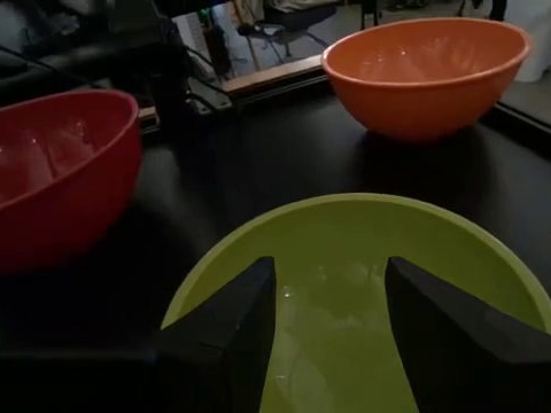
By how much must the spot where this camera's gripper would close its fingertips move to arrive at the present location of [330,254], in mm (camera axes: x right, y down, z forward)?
(22, 14, 150)

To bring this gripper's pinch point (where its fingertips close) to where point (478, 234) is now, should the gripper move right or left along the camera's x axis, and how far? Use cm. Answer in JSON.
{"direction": "right", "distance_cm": 9.8}

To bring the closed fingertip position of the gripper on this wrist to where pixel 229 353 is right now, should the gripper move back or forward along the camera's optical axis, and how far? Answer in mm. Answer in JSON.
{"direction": "back", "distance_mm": 47}

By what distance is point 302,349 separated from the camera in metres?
0.246

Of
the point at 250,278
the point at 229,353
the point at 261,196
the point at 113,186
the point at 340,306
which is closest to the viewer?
the point at 229,353

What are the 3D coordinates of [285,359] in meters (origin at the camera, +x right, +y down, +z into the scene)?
(0.007, 0.100, 0.242)

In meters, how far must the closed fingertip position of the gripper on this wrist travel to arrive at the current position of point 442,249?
0.142

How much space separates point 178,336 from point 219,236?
0.302 m

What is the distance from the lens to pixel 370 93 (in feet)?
1.208

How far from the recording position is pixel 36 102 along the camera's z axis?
1.429 ft

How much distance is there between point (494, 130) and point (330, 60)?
20.9 centimetres

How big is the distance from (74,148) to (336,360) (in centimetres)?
37.2

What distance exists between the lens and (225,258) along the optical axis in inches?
8.92

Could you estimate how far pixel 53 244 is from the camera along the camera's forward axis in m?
0.307

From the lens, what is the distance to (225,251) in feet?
0.743

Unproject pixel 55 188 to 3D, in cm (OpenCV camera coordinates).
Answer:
(-15.9, -1.3, 27.7)

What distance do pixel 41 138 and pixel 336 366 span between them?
16.06 inches

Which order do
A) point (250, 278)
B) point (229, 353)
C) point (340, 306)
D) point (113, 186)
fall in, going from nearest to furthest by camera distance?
1. point (229, 353)
2. point (250, 278)
3. point (340, 306)
4. point (113, 186)

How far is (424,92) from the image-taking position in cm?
33.9

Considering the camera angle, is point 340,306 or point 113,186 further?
point 113,186

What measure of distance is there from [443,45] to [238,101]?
29.6 centimetres

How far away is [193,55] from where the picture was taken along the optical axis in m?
0.569

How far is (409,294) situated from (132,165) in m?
0.306

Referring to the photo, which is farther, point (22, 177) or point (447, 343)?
point (22, 177)

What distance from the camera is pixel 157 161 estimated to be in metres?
0.503

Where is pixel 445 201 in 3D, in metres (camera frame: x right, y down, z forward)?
(0.160, -0.005, 0.343)
